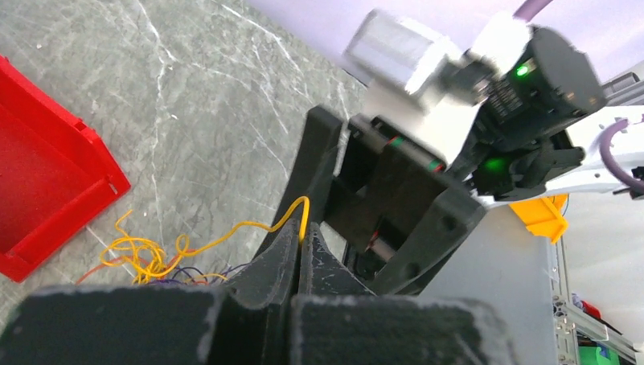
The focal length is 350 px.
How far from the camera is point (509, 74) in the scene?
7.68 inches

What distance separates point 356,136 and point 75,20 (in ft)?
1.339

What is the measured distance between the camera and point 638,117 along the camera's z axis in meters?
0.306

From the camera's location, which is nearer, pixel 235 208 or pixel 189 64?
pixel 235 208

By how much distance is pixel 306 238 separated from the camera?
4.68 inches

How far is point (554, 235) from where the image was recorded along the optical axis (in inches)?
28.73

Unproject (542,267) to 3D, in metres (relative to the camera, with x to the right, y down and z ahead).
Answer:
(0.474, 0.182, 0.741)

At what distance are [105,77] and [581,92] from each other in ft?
1.494

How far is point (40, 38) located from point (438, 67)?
44.6cm

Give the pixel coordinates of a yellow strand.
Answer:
[236,230]

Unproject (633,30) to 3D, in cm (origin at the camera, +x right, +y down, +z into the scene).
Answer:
(44.7, -21.8, 50.1)

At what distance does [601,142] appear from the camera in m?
0.288

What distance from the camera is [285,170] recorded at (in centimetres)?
48.8

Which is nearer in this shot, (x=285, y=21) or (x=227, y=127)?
(x=227, y=127)

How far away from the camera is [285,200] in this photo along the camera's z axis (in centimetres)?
21.7

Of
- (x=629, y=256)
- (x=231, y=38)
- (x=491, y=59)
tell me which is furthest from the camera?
(x=629, y=256)

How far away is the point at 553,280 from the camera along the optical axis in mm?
746

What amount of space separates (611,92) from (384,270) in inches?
22.61
